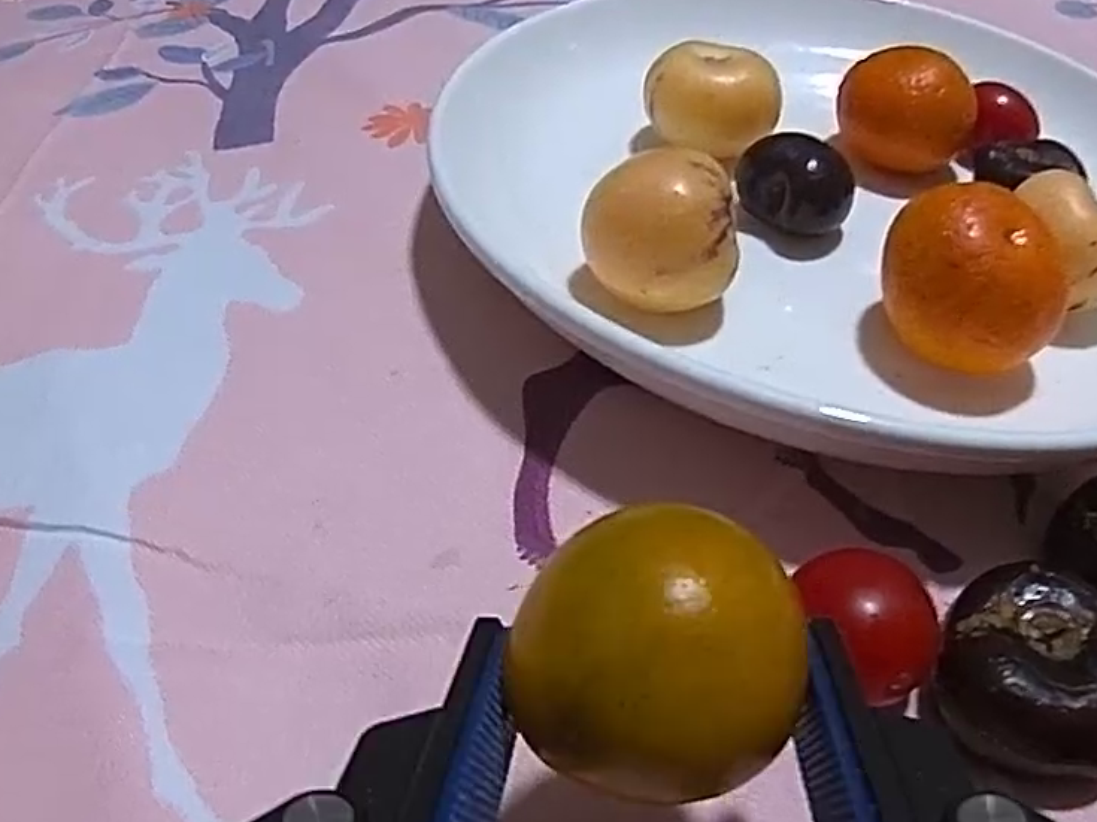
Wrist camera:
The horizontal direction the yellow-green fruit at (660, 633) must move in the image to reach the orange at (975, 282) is right.
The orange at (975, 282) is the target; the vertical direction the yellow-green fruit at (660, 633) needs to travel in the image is up.
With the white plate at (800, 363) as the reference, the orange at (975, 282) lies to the right in the picture.
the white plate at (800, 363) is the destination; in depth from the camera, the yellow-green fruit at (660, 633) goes farther
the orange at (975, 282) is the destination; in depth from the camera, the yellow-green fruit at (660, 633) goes farther
